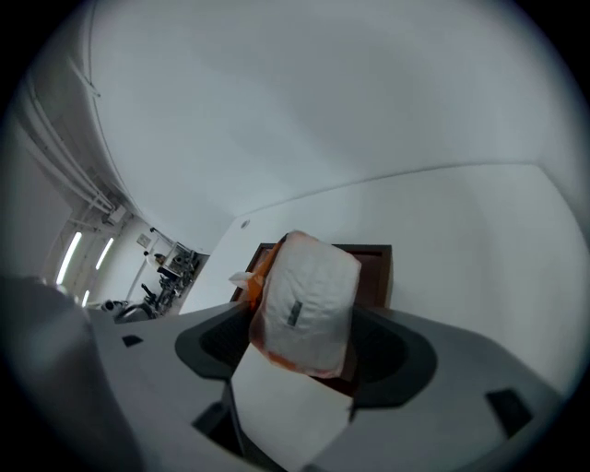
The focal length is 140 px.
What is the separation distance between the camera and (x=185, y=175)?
0.601 m

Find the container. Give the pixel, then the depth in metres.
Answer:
(378, 253), 0.149 metres

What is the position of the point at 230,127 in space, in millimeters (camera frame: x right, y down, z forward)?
(-202, -324, 335)

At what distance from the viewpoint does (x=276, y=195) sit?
0.549 metres

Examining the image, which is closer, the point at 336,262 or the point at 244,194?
the point at 336,262

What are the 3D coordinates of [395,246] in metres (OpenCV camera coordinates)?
(0.182, 0.022, 0.226)

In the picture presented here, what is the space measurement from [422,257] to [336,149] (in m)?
0.302

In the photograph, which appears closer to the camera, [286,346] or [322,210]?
[286,346]

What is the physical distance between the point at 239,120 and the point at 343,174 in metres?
0.337

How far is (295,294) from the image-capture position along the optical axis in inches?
3.61

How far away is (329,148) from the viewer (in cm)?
31.5

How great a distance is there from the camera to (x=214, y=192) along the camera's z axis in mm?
653

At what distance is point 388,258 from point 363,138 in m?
0.276

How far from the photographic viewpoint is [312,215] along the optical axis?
1.373 feet

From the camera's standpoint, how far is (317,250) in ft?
0.345

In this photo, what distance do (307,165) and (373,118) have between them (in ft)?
0.707

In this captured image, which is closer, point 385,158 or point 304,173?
point 385,158

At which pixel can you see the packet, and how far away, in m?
(309, 300), 0.089 m

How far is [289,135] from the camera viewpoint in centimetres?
31.6
